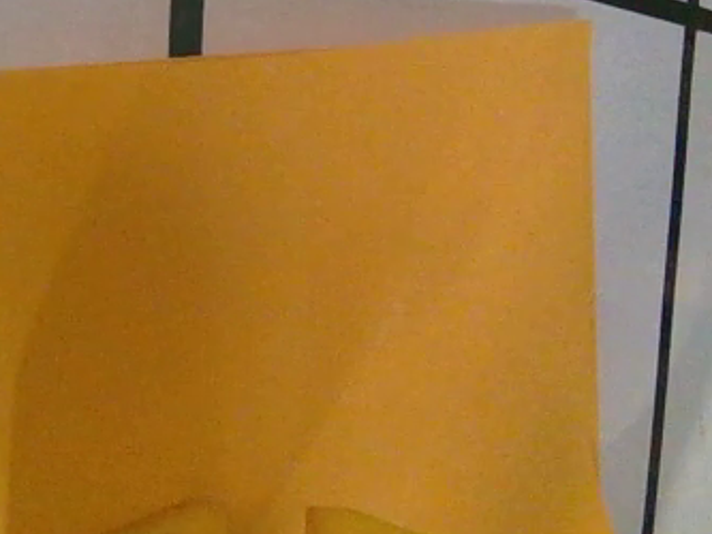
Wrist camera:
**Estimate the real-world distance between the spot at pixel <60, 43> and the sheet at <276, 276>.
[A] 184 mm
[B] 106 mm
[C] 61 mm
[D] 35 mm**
D

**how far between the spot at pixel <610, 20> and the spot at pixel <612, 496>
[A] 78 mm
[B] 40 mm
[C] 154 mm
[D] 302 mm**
A

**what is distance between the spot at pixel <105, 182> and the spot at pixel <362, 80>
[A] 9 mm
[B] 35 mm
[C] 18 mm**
B

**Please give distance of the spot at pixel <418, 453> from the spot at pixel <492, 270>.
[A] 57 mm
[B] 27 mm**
B

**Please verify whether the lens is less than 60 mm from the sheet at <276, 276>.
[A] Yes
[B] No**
B

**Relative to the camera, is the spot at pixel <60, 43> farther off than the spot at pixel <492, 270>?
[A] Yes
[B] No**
B

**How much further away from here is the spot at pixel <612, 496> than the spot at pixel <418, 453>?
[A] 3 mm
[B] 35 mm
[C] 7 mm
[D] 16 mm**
B

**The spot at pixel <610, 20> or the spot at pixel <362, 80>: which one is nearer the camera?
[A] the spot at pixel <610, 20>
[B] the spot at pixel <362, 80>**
B

